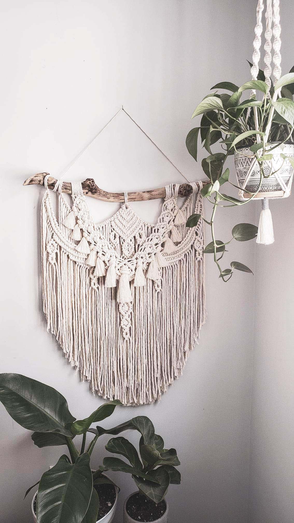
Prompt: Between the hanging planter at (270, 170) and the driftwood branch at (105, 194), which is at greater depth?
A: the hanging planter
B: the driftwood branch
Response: B: the driftwood branch

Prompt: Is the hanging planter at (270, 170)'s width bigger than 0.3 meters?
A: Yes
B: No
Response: B: No

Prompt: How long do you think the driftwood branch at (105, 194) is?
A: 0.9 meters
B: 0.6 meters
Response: B: 0.6 meters

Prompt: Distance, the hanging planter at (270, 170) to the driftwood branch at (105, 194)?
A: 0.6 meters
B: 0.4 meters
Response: A: 0.6 meters

